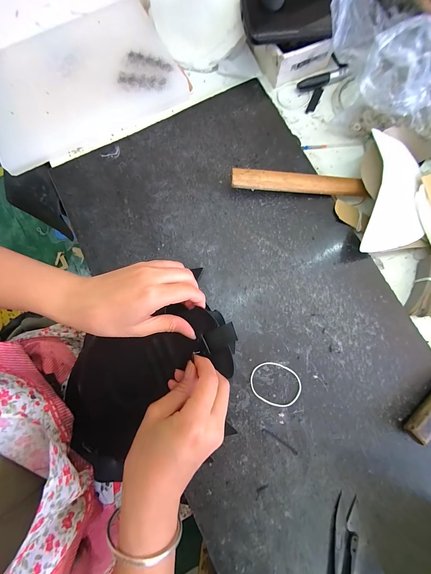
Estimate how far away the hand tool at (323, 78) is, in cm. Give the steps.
Edge pixels: (296, 88), (349, 71)
Actual size parallel to the image plane: about 8.7 cm
Apparent size = sqrt((349 - 296)^2 + (88 - 71)^2) = 56 px
Focal length: about 250 px
Depth = focal length * actual size / apparent size = 250 * 8.7 / 56 = 38.8 cm
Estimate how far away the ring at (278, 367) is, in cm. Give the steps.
Edge pixels: (250, 385), (301, 385)
Actual size parallel to the image plane: about 6.3 cm
Apparent size = 301 - 250 = 51 px
Depth = focal length * actual size / apparent size = 250 * 6.3 / 51 = 30.9 cm
